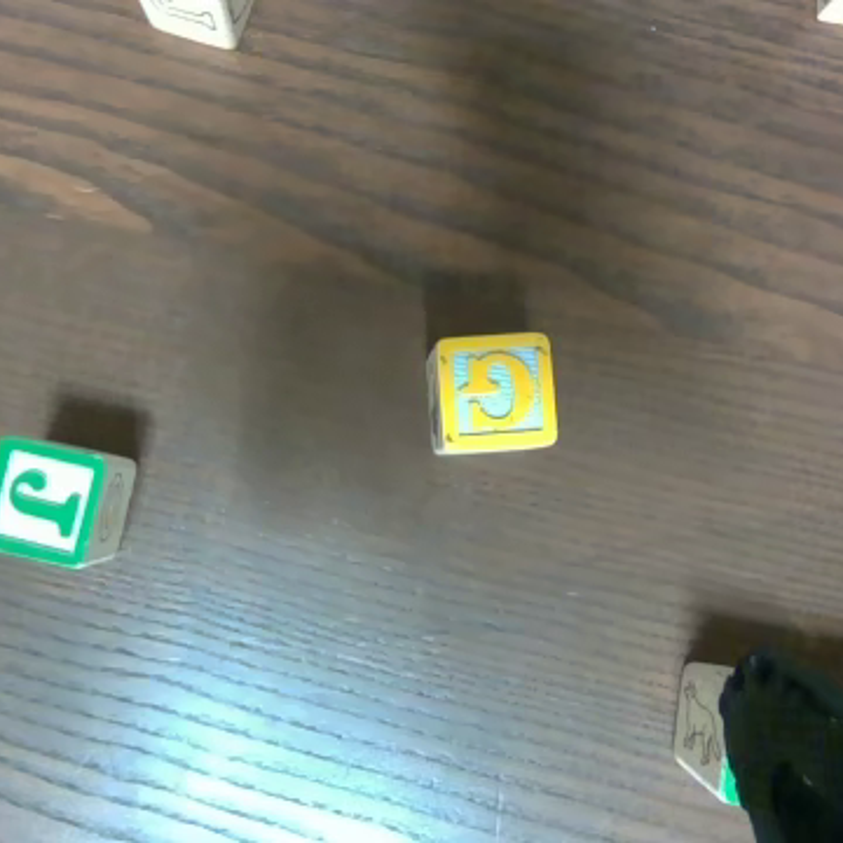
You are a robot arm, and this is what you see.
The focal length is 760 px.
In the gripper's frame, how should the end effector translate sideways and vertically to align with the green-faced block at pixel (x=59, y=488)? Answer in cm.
7.5 centimeters left; 3.2 centimeters down.
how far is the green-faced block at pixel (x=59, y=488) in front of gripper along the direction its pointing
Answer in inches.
4.0 inches.
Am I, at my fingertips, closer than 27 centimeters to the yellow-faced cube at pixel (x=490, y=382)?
Yep.
